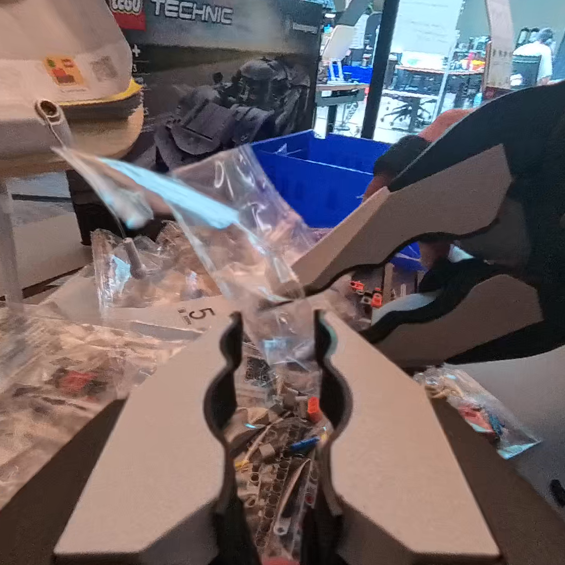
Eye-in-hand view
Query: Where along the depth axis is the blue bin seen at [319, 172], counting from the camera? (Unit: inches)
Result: ~20.5 in
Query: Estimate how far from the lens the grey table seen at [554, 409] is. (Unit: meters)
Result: ~0.307 m
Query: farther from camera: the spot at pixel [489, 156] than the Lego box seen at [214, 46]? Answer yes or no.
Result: no
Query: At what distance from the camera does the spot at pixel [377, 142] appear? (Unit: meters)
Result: ~0.681 m
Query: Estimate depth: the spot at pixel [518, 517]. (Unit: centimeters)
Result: ~6.2 cm
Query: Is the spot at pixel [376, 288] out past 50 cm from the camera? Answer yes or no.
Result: no
